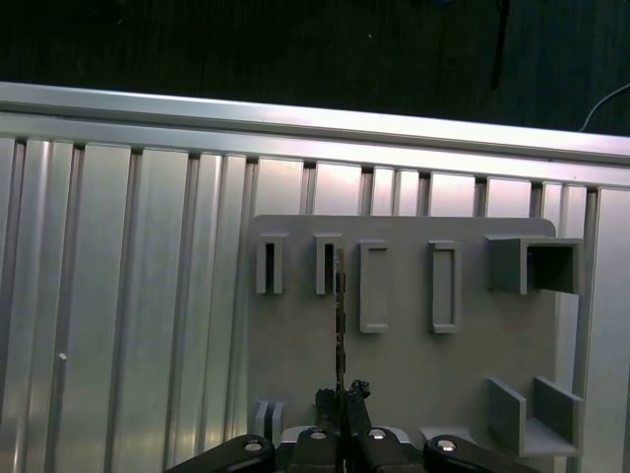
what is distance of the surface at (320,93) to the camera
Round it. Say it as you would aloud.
One hundred seven centimetres.
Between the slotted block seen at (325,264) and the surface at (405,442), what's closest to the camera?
The surface at (405,442).
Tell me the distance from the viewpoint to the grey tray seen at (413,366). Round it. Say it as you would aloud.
Twenty-six centimetres.
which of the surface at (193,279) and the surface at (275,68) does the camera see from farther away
The surface at (275,68).
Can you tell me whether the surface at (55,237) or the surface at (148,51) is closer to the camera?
The surface at (55,237).
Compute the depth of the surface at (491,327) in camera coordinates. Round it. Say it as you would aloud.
Twenty-six centimetres.
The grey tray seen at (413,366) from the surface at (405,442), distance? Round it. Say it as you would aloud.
Fifteen centimetres.
